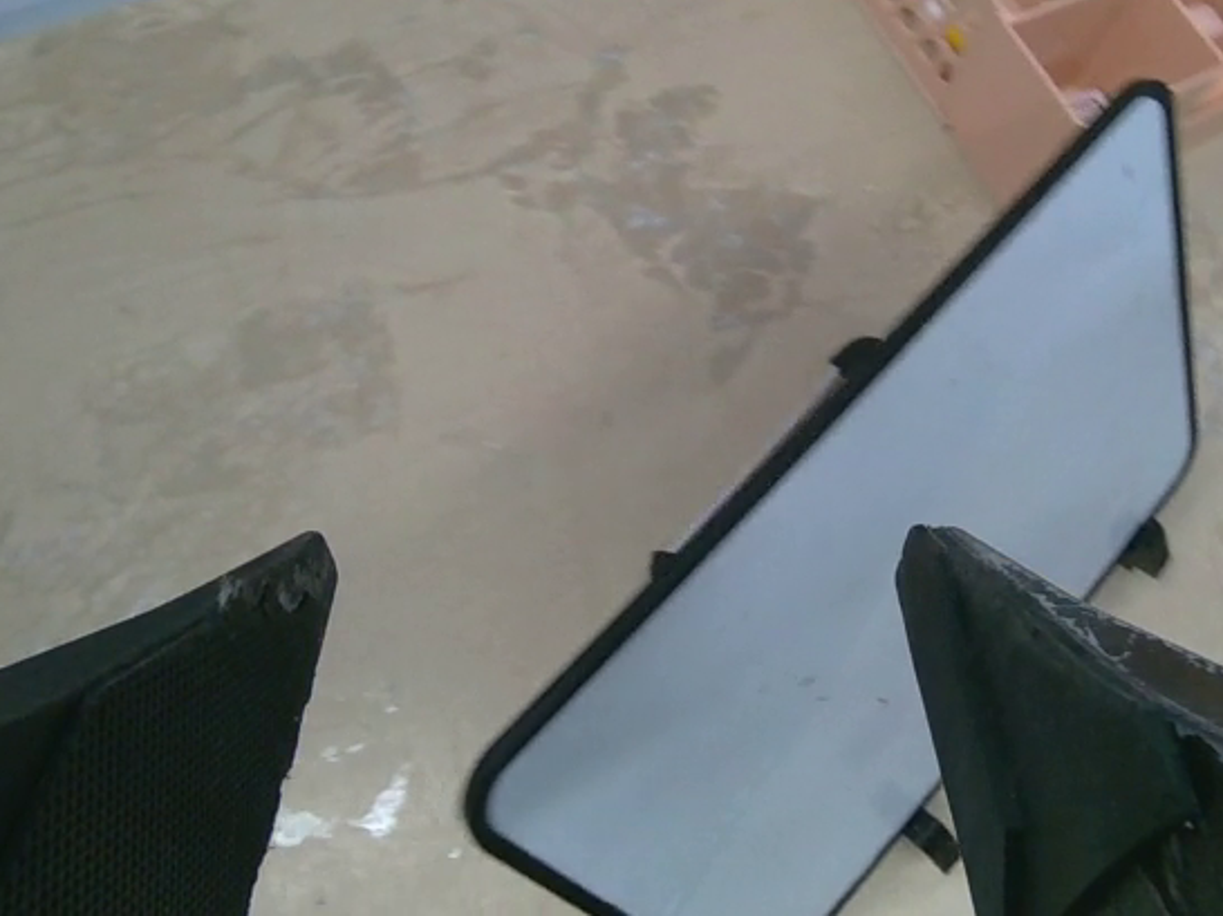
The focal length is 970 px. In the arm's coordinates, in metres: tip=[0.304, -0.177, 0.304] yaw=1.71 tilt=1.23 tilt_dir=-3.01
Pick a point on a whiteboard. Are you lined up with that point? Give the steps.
Whiteboard: pixel (702, 787)
Spot straight below the gripper: (642, 643)
Offset right in the picture ~ 0.017 m
Offset up in the picture ~ -0.032 m
Picture right, in the arm's axes = (cos(yaw), sin(yaw)) = (cos(1.71), sin(1.71)) = (-0.139, 0.990)
Picture up, in the arm's axes = (-sin(yaw), cos(yaw)) = (-0.990, -0.139)
Move = offset right * picture right + offset up * picture up = 0.017 * (-0.139, 0.990) + (-0.032) * (-0.990, -0.139) = (0.029, 0.021) m
New position = tip + move = (0.304, -0.177) + (0.029, 0.021) = (0.333, -0.156) m
Length of the move = sqrt(0.029**2 + 0.021**2) = 0.036 m
Lined up (within 0.02 m)? 0.036 >= 0.02, so no
